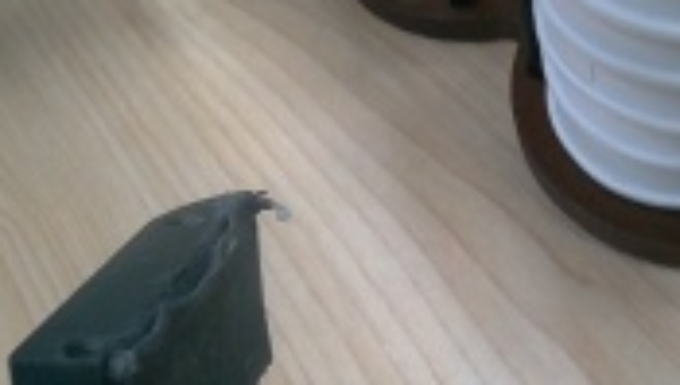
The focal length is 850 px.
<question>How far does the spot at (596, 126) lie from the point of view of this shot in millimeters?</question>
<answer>184 millimeters.</answer>
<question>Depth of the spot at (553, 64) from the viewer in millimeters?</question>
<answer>188 millimeters.</answer>
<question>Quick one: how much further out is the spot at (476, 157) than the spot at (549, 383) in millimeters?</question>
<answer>41 millimeters.</answer>
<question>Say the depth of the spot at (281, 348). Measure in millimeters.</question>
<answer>216 millimeters.</answer>
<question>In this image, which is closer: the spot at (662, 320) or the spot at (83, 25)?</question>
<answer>The spot at (662, 320).</answer>
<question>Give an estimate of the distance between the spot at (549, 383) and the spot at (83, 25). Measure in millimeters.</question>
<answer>207 millimeters.</answer>
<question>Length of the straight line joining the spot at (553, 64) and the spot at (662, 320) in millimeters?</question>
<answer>65 millimeters.</answer>
